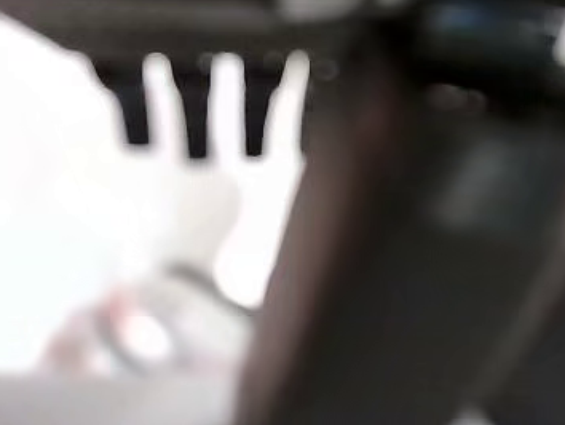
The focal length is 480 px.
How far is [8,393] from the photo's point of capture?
0.096 meters

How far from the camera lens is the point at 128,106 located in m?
0.128

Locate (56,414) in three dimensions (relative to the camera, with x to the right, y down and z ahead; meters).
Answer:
(-0.048, 0.043, 0.099)

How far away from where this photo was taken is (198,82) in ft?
0.410

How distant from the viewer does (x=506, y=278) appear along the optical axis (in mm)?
54

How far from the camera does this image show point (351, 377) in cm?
7.0

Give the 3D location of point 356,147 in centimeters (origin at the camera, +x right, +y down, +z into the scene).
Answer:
(0.9, -0.8, 5.8)

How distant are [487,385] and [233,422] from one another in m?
0.053

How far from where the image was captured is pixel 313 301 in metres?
0.067

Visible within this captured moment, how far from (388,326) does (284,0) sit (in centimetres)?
4.1

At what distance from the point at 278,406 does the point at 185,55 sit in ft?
0.206

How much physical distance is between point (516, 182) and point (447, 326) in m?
0.019

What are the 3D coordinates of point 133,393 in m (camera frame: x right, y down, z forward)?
(-0.037, 0.045, 0.118)

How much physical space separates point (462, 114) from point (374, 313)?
0.086 feet

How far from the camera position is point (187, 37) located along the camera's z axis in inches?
2.80

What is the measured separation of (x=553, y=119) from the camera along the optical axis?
0.178 ft

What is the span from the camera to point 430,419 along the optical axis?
0.233 ft
